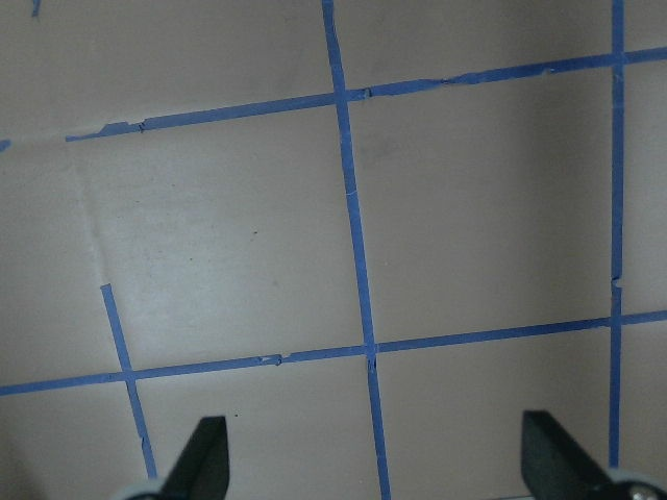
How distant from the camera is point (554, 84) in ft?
1.364

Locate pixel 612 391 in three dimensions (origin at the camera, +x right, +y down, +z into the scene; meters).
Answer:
(0.283, 0.142, 0.492)

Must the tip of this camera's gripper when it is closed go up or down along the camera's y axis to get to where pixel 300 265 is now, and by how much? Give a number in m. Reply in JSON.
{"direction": "up", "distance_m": 0.045}

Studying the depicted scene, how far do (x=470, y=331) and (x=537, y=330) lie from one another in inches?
2.57

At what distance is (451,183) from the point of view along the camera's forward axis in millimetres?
440

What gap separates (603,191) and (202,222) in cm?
36.9

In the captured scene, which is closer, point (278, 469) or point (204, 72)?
point (204, 72)

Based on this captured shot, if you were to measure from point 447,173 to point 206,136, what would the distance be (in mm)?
218

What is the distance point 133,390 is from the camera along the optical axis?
498 millimetres

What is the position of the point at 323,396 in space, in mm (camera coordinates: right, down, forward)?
(-12, 149, 497)

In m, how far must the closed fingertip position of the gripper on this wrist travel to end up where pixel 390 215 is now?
0.305

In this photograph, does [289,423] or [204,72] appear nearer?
[204,72]

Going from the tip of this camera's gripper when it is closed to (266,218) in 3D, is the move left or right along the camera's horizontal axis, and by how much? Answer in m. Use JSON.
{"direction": "left", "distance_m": 0.076}

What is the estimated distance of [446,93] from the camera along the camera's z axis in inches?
16.50

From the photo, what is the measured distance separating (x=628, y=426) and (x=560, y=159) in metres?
0.293

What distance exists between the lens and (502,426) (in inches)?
19.81

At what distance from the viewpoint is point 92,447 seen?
517 mm

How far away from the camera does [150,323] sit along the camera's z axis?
47.9 centimetres

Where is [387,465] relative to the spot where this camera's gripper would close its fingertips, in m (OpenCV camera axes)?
(0.044, 0.171, 0.357)

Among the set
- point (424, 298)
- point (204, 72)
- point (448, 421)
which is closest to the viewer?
point (204, 72)

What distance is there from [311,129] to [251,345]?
218mm

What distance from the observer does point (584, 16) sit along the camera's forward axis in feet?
1.316

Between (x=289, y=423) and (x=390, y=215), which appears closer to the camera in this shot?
(x=390, y=215)

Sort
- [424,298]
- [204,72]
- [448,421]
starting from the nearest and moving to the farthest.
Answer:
[204,72] → [424,298] → [448,421]

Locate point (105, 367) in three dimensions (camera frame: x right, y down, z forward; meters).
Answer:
(-0.233, 0.118, 0.492)

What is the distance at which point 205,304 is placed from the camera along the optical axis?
473mm

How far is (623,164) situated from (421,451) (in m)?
0.344
